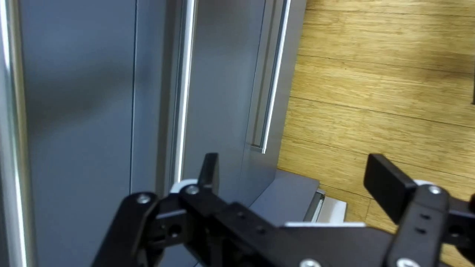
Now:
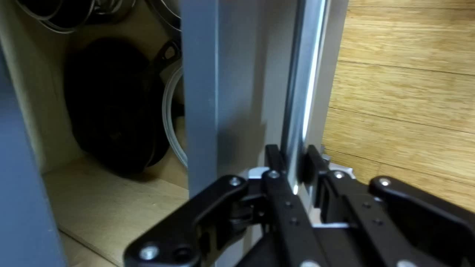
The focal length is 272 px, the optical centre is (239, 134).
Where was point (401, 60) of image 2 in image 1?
[387, 107]
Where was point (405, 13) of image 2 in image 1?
[389, 69]
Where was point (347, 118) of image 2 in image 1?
[340, 156]
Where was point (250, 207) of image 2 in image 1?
on the gripper
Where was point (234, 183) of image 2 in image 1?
on the gripper
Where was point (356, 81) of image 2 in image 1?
[349, 123]
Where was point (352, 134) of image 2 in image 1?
[345, 170]
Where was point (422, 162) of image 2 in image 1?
hidden
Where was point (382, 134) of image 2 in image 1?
hidden
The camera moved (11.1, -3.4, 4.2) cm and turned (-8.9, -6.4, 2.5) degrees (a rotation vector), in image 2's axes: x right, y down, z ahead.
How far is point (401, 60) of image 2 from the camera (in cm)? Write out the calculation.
In image 1: (387, 107)
Lens distortion: small
Without the rotation = (387, 107) rotated by (8.9, 6.4, -2.5) degrees = (432, 52)
Parallax in x = 432 - 401 = 31 px
Pixels from centre = 432 - 239 = 193 px
Depth = (focal length × move right - pixels from centre × move ahead) / parallax = (272 × 11.1 - 193 × 4.2) / 31 = (3019.2 - 810.6) / 31 = 2208.6 / 31 = 71.2 cm
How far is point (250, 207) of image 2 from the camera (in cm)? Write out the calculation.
In image 1: it moves with the camera, so can't triangulate
Estimated depth ≈ 12.1 cm
